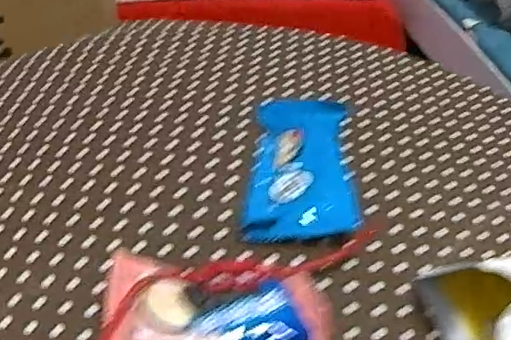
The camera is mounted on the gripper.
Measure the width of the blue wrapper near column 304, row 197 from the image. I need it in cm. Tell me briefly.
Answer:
Probably around 4.9cm.
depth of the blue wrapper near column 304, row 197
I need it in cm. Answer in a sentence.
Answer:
The blue wrapper near column 304, row 197 sits about 25.0cm away.
